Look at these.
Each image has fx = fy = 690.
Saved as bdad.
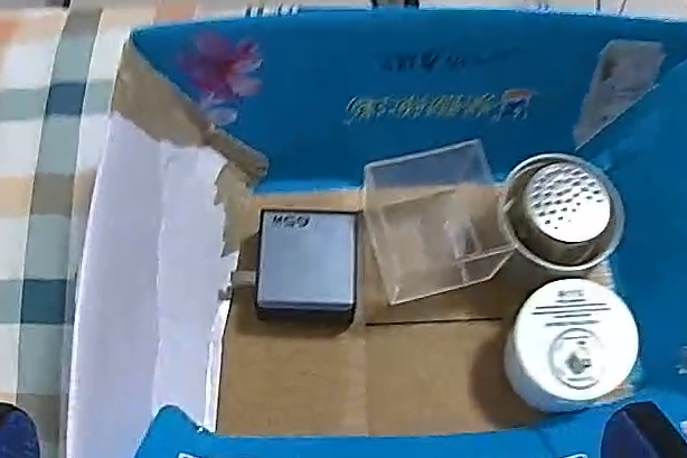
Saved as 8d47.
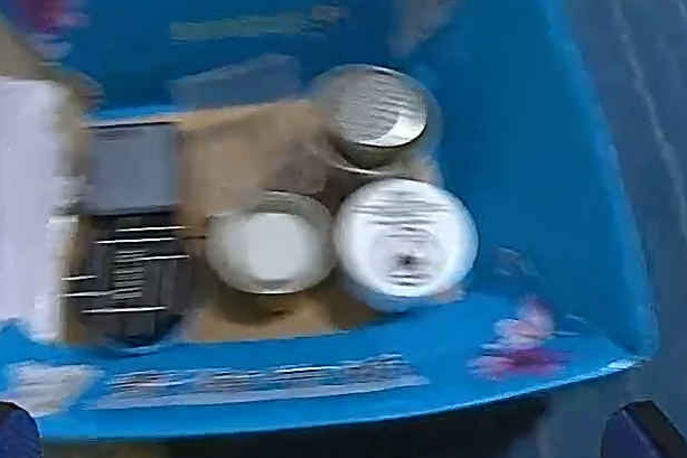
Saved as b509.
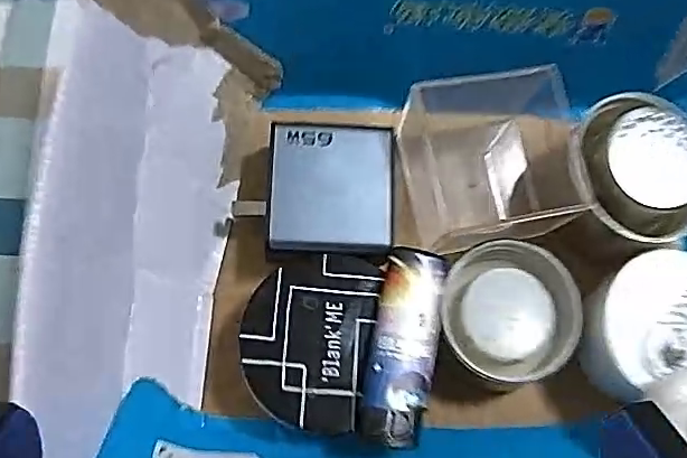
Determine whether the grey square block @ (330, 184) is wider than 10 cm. no
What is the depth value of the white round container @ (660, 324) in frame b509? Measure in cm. 26 cm
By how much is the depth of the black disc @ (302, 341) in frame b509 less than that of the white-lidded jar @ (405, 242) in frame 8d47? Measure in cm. 9 cm
